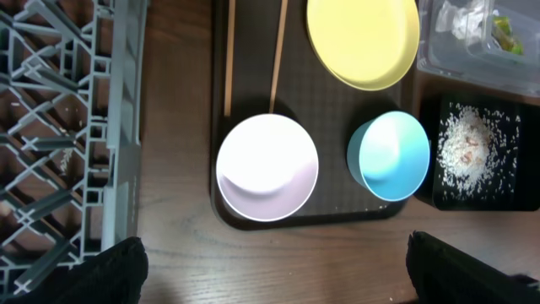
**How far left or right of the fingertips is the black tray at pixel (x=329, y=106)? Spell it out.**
right: seventy-nine millimetres

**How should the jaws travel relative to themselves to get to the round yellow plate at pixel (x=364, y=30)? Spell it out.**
right: one hundred thirty-three millimetres, up: fifty-seven millimetres, forward: three hundred fifty-nine millimetres

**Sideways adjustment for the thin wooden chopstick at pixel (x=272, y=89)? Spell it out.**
right: one millimetre

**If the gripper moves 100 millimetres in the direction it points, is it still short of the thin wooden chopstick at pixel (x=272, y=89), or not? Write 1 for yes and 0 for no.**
1

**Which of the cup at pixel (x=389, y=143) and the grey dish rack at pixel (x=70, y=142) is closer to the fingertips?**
the grey dish rack

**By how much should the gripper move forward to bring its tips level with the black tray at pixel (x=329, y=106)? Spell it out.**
two hundred ninety-eight millimetres

